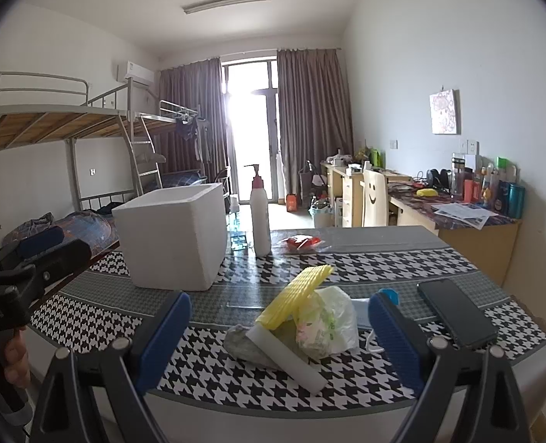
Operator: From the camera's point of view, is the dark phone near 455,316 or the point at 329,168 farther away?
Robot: point at 329,168
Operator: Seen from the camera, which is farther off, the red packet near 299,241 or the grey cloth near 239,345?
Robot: red packet
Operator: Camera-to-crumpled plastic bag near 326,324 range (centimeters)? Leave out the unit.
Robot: 26.2
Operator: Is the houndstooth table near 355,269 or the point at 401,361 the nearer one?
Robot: point at 401,361
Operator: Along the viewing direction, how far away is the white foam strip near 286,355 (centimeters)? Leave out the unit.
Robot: 23.1
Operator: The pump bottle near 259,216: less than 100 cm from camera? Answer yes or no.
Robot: yes
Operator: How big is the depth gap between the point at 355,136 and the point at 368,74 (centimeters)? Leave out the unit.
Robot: 100.6
